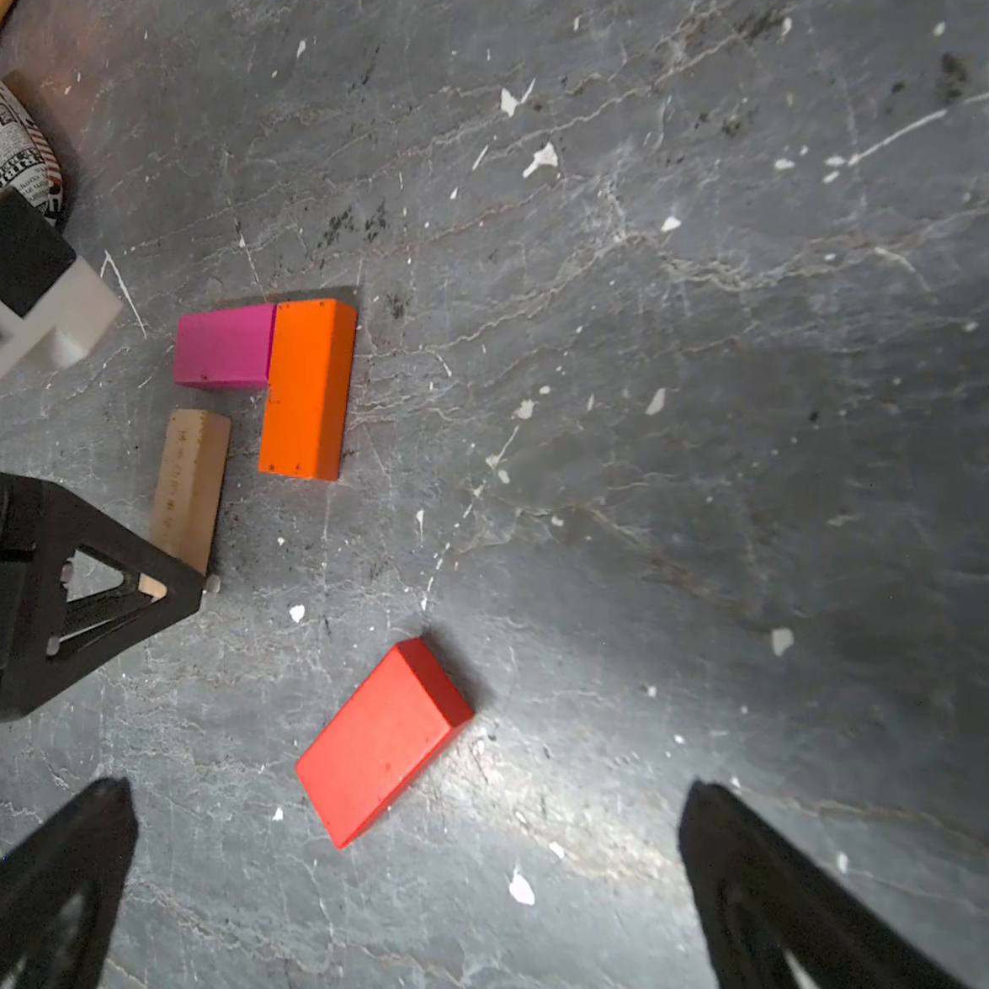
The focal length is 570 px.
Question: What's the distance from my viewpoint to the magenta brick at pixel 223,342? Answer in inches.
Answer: 9.0 inches.

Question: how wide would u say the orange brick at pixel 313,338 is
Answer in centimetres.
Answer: 3.0 centimetres.

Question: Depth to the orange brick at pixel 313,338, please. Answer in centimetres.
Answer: 20.3 centimetres.

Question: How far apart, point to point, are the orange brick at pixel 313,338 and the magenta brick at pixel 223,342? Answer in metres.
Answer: 0.049 metres.

